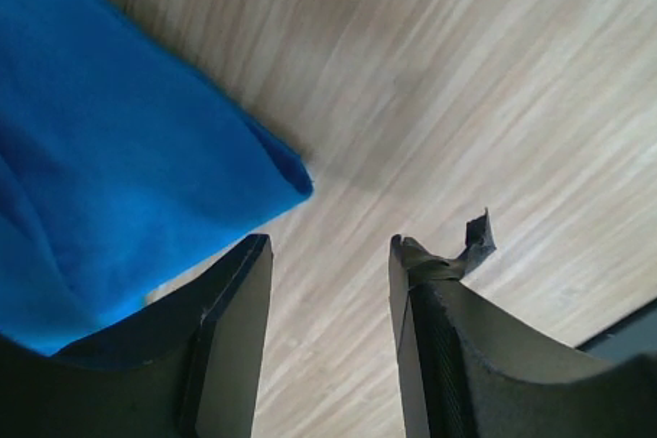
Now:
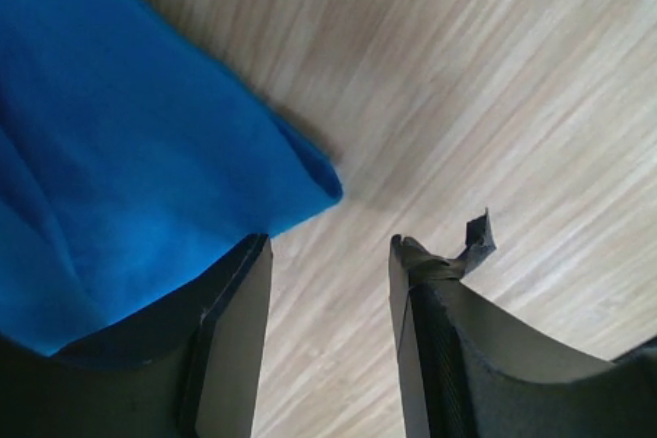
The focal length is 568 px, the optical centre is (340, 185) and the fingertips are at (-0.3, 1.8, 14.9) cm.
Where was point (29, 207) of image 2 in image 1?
[13, 208]
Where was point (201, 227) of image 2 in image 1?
[180, 224]
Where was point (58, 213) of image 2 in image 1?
[40, 212]
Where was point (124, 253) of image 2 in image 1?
[106, 249]
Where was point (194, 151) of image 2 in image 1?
[169, 150]
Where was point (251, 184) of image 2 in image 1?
[226, 181]
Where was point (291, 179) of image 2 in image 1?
[263, 176]
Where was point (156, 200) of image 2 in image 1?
[136, 198]
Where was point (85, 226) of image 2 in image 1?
[68, 224]
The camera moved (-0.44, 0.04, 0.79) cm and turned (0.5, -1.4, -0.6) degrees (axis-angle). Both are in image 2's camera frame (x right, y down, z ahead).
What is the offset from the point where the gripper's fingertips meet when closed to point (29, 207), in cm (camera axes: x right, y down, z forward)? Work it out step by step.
Same point in image 1: (13, 208)
Lens distortion: small
With the camera's turn undone = (13, 208) rotated by (-0.5, 1.4, 0.6) degrees = (31, 209)
Parallax in x = 31 - 29 = 2 px, too small to triangulate
Depth by eye: about 14.0 cm
Right of the camera = (x - centre x) * depth / focal length = (29 - 340) * 14.0 / 568 = -7.7 cm
Down from the camera = (y - centre y) * depth / focal length = (207 - 185) * 14.0 / 568 = 0.5 cm
Offset = (right, down, depth) - fingertips = (-7.7, 0.5, 14.0) - (-0.3, 1.8, 14.9) = (-7.4, -1.3, -0.9) cm
Between the fingers? no
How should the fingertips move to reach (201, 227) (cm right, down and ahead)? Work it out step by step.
Same point in image 1: (180, 224)
Lens distortion: small
With the camera's turn undone = (180, 224) rotated by (-0.5, 1.4, 0.6) degrees = (194, 227)
Parallax in x = 194 - 201 = -7 px, too small to triangulate
Depth by eye: about 15.6 cm
Right of the camera = (x - centre x) * depth / focal length = (201 - 340) * 15.6 / 568 = -3.8 cm
Down from the camera = (y - centre y) * depth / focal length = (227 - 185) * 15.6 / 568 = 1.2 cm
Offset = (right, down, depth) - fingertips = (-3.8, 1.2, 15.6) - (-0.3, 1.8, 14.9) = (-3.5, -0.6, 0.7) cm
Between the fingers? maybe
